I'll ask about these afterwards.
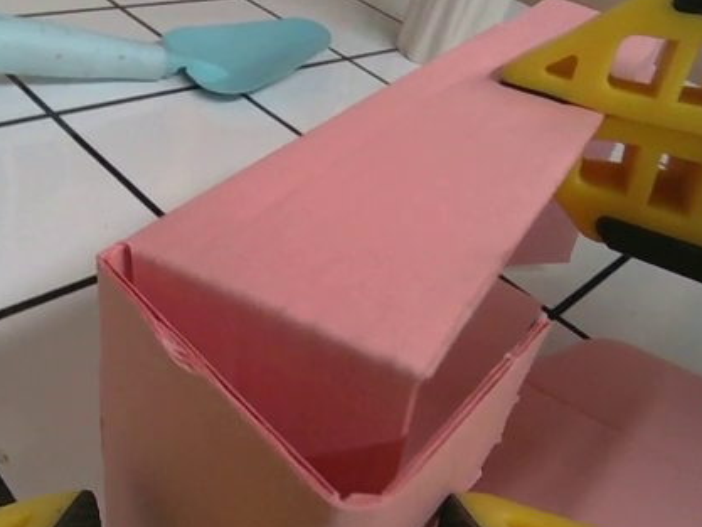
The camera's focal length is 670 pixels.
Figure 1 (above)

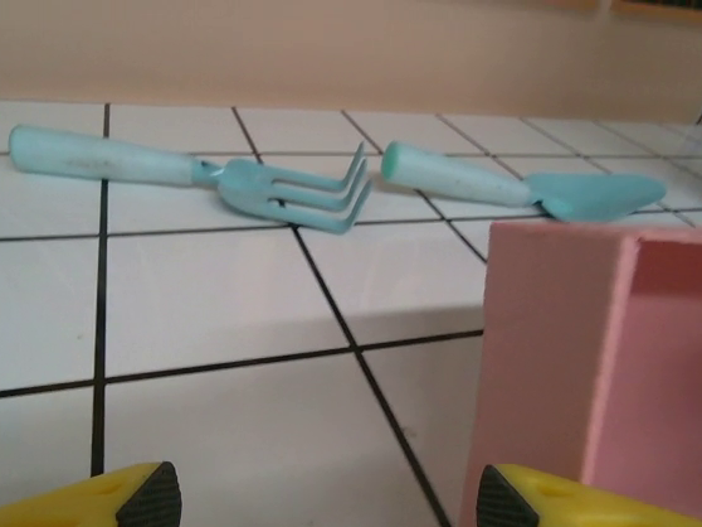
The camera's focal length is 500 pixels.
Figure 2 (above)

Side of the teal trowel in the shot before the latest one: left.
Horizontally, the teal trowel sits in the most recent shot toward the right.
